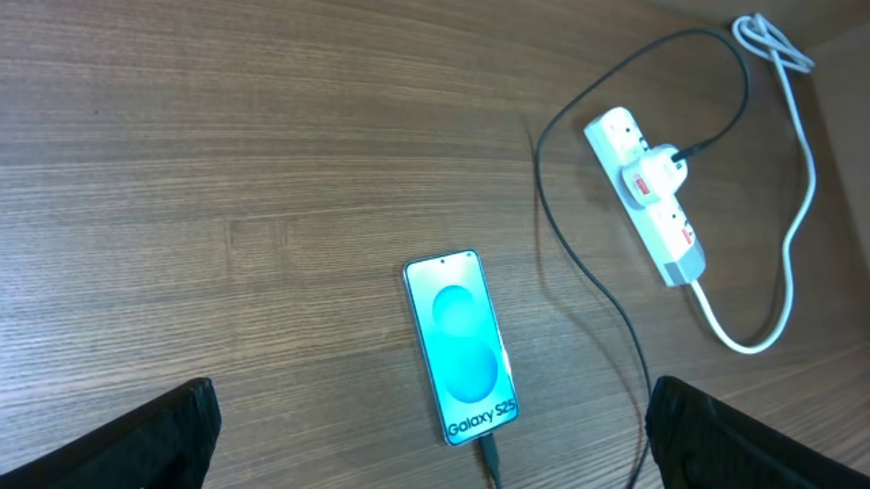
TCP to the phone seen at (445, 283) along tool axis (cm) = 24
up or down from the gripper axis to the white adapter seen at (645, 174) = down
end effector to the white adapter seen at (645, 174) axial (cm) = 36
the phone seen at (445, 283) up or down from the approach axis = down
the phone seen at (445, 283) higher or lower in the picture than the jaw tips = higher
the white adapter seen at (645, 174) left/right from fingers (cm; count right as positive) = 21
